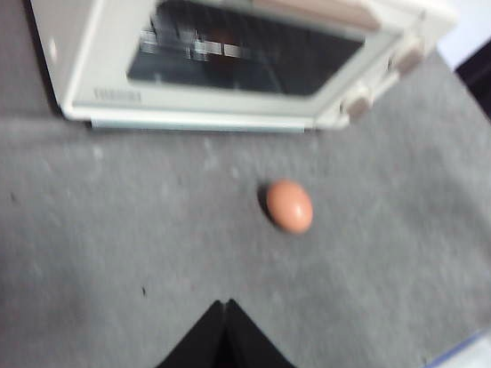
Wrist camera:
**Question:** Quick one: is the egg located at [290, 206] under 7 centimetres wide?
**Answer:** yep

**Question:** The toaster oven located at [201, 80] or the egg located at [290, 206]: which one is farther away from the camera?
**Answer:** That's the egg.

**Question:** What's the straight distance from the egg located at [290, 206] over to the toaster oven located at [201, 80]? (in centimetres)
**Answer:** The distance is about 15.6 centimetres.

